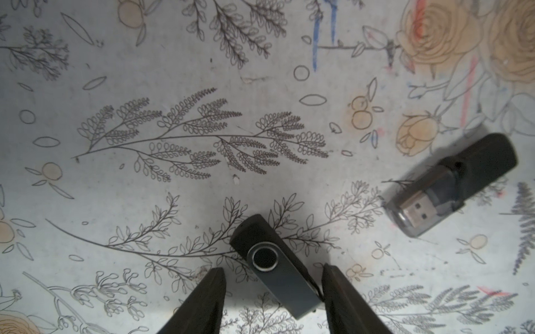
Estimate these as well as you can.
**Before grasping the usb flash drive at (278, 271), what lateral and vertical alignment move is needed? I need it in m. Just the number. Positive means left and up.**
-0.004, +0.010

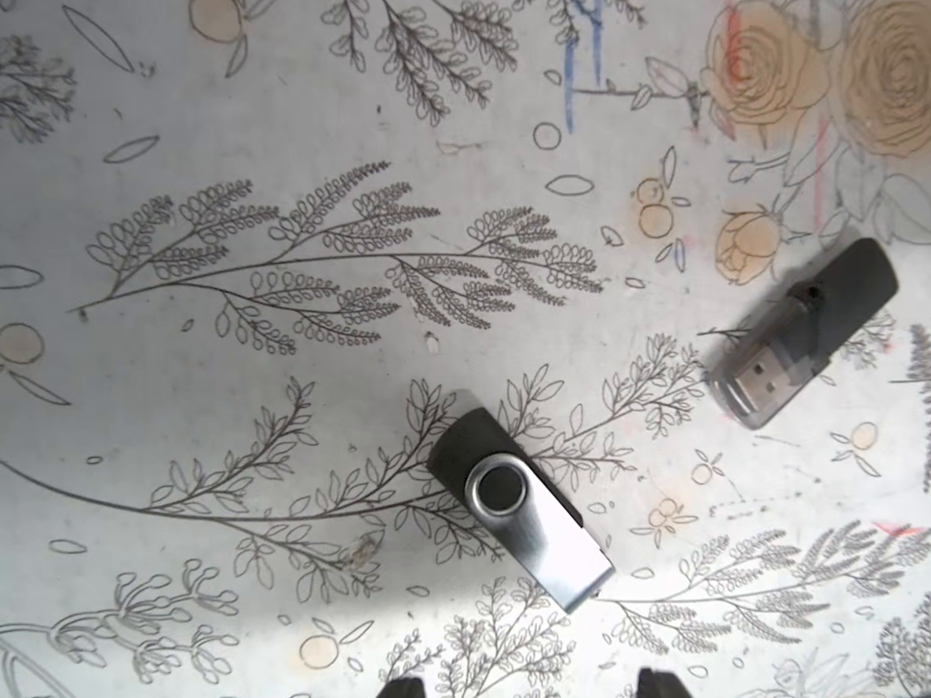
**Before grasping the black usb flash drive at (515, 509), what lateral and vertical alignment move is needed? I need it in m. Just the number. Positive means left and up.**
+0.001, +0.006

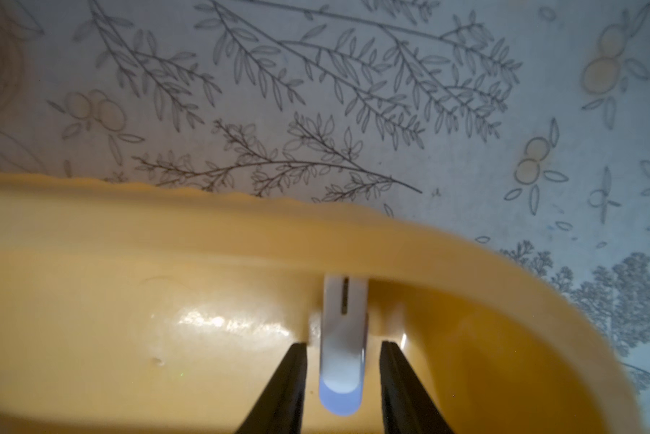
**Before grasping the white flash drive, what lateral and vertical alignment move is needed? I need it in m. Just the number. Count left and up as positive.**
+0.001, +0.013

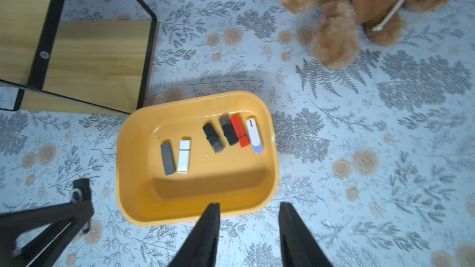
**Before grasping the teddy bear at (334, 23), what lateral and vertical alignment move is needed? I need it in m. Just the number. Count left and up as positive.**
-0.119, +0.081

